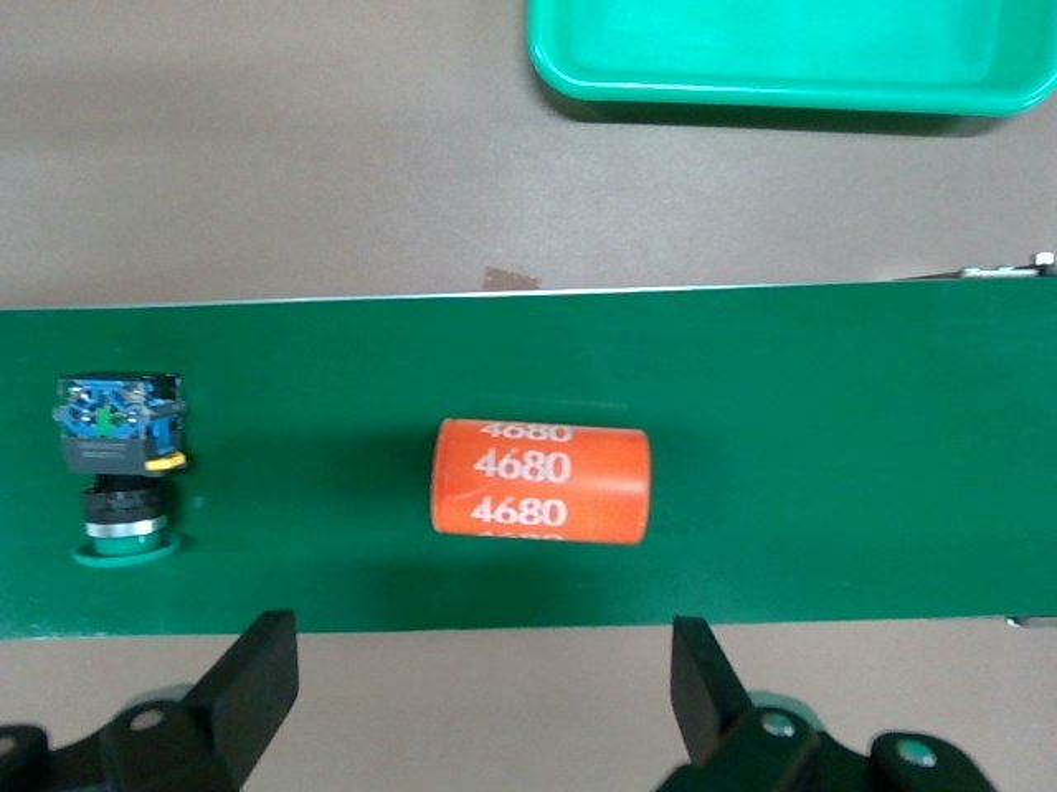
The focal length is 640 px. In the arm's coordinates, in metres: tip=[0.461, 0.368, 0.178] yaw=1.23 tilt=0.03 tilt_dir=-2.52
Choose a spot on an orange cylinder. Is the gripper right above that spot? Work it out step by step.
Orange cylinder: at (539, 479)
Where the gripper would land: (506, 542)
Gap right in the image ≈ 0.011 m
Gap up in the image ≈ 0.025 m
Image right, in the arm's axes = (cos(yaw), sin(yaw)) = (cos(1.23), sin(1.23)) = (0.334, 0.942)
Image up, in the arm's axes = (-sin(yaw), cos(yaw)) = (-0.942, 0.334)
Move = gap right × image right + gap up × image up = 0.011 × (0.334, 0.942) + 0.025 × (-0.942, 0.334) = (-0.020, 0.019) m
Goal = tip + move = (0.461, 0.368) + (-0.020, 0.019) = (0.441, 0.387) m
Length of the move = √((-0.020)² + 0.019²) = 0.028 m
Lined up (within 0.02 m)? 0.028 ≥ 0.02, so no
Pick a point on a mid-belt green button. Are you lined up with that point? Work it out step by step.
Mid-belt green button: at (111, 454)
Where the gripper would land: (506, 542)
Gap right in the image ≈ -0.163 m
Gap up in the image ≈ 0.030 m
Image right, in the arm's axes = (cos(yaw), sin(yaw)) = (cos(1.23), sin(1.23)) = (0.334, 0.942)
Image up, in the arm's axes = (-sin(yaw), cos(yaw)) = (-0.942, 0.334)
Move = gap right × image right + gap up × image up = -0.163 × (0.334, 0.942) + 0.030 × (-0.942, 0.334) = (-0.083, -0.144) m
Goal = tip + move = (0.461, 0.368) + (-0.083, -0.144) = (0.378, 0.224) m
Length of the move = √((-0.083)² + (-0.144)²) = 0.166 m
Lined up (within 0.02 m)? 0.166 ≥ 0.02, so no
